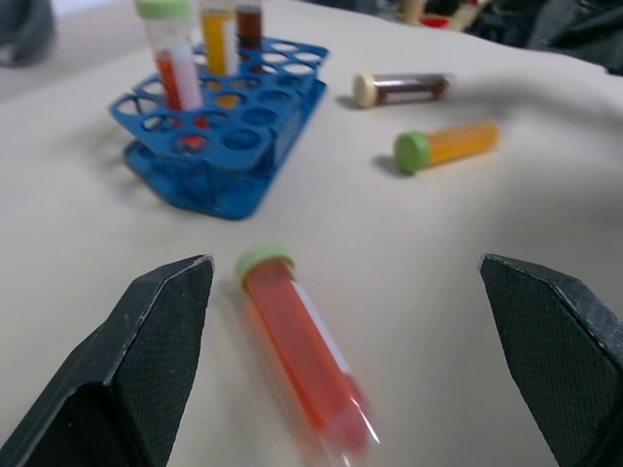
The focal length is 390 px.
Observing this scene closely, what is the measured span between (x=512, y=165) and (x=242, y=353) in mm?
288

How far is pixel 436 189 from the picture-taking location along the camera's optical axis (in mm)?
308

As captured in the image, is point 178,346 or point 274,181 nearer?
point 178,346

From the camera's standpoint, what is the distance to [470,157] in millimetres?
346

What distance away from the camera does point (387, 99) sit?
16.10 inches

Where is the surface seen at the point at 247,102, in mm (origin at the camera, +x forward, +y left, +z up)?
(306, 51, 106)

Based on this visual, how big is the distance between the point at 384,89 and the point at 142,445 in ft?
1.295

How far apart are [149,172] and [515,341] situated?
28.3 centimetres

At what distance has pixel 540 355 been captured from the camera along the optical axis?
0.072m

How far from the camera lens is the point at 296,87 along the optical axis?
33.9 cm

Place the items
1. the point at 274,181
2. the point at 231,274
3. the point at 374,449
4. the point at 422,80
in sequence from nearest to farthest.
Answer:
the point at 374,449 < the point at 231,274 < the point at 274,181 < the point at 422,80

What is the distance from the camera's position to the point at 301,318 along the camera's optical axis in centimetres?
18.4

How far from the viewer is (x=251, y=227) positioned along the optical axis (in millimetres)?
265

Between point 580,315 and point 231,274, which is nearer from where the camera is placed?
point 580,315

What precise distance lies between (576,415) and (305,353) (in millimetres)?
121

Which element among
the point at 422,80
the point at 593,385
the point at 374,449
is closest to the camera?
the point at 593,385

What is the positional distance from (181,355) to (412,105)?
0.403m

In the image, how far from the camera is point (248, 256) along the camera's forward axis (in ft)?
0.692

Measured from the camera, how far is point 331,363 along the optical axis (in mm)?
168

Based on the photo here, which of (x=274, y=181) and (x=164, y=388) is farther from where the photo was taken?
(x=274, y=181)

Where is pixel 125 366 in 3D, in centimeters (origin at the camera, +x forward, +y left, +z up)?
(5.7, 2.8, -2.0)

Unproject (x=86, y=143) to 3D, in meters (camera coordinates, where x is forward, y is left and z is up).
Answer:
(0.331, 0.198, 0.080)

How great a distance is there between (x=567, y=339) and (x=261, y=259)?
0.160m
